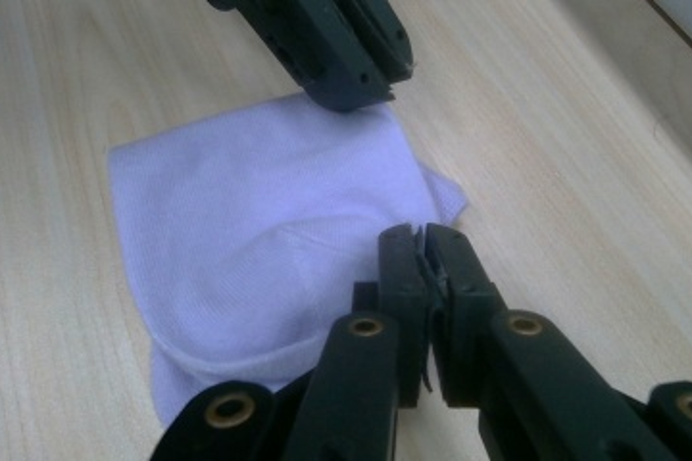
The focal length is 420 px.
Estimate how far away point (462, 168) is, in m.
0.140
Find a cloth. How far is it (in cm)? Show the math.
Pixel: (260, 194)
Endpoints: (132, 288), (456, 185)
Span in the image = sqrt((456 - 132)**2 + (288 - 185)**2) = 340 px
True span ~ 9.6 cm
Distance = focal length * true span / span in the image = 420 * 9.6 / 340 = 11.9 cm
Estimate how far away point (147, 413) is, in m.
0.116
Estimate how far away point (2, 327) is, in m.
0.125
